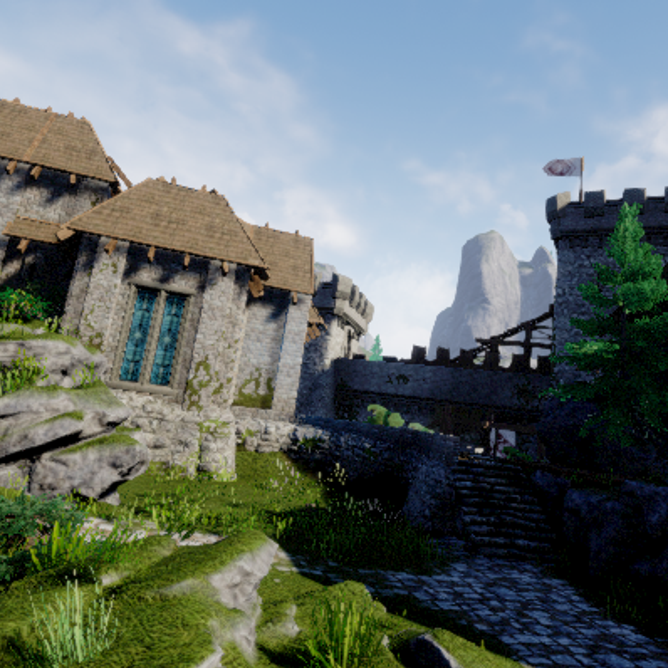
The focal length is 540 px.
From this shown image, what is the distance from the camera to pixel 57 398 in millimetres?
12642

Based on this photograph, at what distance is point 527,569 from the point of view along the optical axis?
38.7 feet

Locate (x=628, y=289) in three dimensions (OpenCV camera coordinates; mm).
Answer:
(9697, -1468, 16881)

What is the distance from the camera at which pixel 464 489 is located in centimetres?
1472

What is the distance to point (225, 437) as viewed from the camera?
19826mm

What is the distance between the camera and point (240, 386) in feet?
77.0

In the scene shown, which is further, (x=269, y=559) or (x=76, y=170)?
(x=76, y=170)

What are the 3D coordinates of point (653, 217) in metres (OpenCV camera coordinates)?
(21.85, -7.96, 34.72)

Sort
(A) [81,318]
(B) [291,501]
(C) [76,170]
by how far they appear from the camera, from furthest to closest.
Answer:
1. (C) [76,170]
2. (A) [81,318]
3. (B) [291,501]

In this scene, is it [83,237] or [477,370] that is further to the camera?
[477,370]

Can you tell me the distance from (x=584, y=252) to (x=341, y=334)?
2108 cm

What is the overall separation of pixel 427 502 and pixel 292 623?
9.13m

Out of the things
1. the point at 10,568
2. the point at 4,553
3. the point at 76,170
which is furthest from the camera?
the point at 76,170

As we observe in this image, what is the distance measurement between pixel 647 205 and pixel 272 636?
38.5 meters

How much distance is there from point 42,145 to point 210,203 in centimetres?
732

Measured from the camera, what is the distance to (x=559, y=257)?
3791cm

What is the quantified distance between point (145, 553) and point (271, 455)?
46.4 feet

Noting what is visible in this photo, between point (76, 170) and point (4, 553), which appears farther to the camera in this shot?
point (76, 170)

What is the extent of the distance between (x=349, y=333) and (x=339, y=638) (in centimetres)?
4546

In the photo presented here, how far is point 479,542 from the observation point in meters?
12.9

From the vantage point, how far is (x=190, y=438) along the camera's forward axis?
1947 cm

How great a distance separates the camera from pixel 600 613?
931cm

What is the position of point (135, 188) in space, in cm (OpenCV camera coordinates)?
(-768, -572, 2136)
